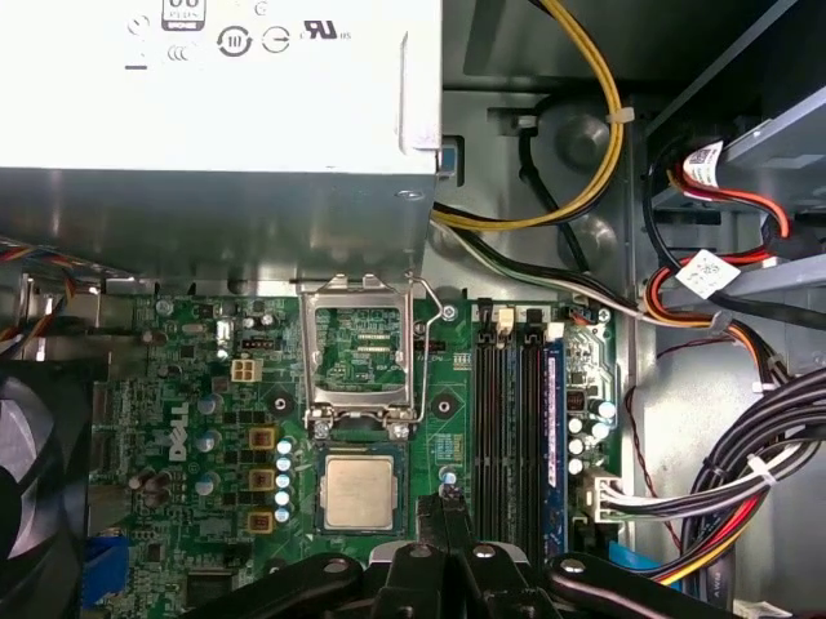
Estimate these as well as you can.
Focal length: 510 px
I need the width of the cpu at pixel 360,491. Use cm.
3.4 centimeters.

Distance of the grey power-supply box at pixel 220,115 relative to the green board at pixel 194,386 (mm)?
166 millimeters.

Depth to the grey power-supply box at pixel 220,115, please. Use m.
0.100 meters.

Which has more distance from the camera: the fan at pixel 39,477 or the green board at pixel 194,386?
The green board.

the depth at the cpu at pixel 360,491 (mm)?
227 millimeters.

